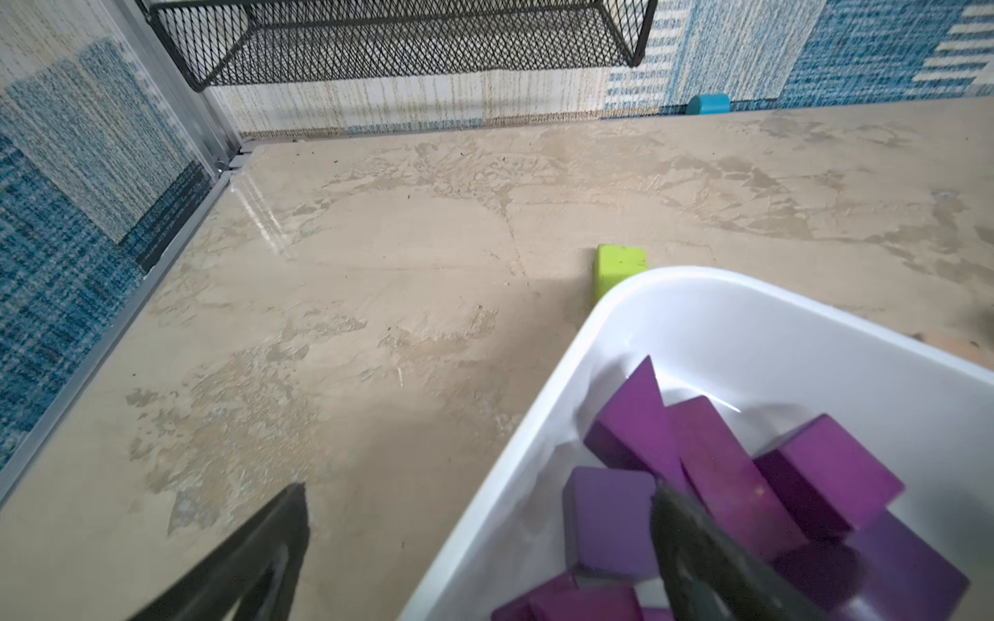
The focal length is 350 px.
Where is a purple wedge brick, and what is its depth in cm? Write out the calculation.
Pixel: (629, 436)
Opposite edges: (587, 446), (669, 423)
Size in pixels = √((669 − 587)² + (446 − 423)²) = 85 px
Actual size ≈ 3.4 cm
Depth = focal length × actual size / size in pixels = 350 × 3.4 / 85 = 14.0 cm
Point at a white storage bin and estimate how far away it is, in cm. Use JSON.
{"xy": [785, 360], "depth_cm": 14.1}
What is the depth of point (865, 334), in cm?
12.1
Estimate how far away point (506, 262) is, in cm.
23.9
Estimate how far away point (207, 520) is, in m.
0.156
